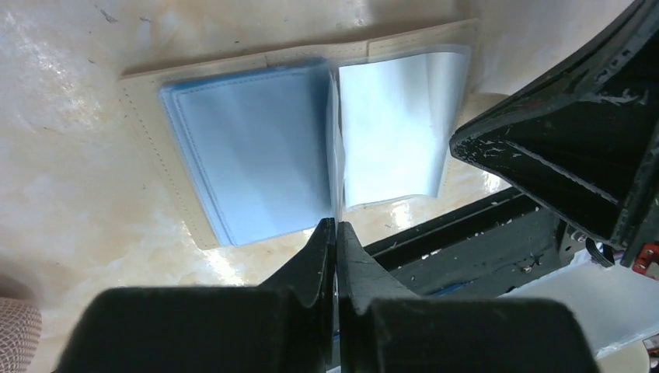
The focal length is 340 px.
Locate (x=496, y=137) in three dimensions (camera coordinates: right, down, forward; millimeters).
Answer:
(69, -21, 144)

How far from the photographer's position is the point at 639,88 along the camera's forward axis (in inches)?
3.39

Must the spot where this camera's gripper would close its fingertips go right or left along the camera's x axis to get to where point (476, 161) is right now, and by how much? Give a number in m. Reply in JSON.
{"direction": "right", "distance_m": 0.069}

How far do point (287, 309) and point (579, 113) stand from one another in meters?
0.121

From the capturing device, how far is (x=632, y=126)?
0.334 ft

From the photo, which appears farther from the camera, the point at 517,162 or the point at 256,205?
the point at 256,205

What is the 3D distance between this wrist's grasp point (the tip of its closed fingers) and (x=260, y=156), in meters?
0.050

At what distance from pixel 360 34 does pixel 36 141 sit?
142mm

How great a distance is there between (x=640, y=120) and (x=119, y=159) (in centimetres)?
19.5

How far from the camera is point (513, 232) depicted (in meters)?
0.282

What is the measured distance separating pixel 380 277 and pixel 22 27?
143mm

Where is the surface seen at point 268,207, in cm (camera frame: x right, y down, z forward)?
(-3.5, 1.1, 17.9)

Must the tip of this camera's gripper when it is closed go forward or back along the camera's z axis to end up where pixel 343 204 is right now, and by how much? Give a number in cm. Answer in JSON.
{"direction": "forward", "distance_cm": 4.9}

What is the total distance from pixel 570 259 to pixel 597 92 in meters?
0.308

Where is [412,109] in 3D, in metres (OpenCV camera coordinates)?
(0.039, -0.039, 0.171)

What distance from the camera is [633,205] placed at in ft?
0.339

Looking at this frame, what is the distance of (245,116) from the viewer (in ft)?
0.479

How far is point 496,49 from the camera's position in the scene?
0.171 meters

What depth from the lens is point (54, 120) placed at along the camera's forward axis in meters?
0.132

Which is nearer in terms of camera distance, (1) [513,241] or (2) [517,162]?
(2) [517,162]

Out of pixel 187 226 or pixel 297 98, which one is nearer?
pixel 297 98

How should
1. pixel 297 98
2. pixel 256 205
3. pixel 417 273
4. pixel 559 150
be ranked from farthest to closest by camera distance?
pixel 417 273 > pixel 256 205 > pixel 297 98 > pixel 559 150

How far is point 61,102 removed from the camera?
0.424ft

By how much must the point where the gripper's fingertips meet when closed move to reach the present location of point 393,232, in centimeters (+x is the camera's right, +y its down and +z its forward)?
(4.2, 1.4, 9.0)

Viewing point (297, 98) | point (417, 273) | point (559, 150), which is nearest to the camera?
point (559, 150)

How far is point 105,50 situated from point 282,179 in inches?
3.49

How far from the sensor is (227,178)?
161mm
